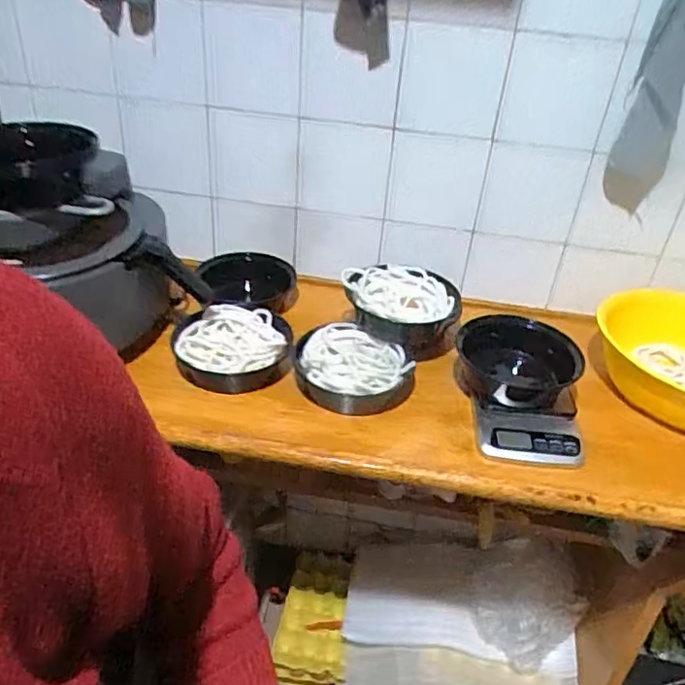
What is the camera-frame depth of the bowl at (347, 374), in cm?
83.1
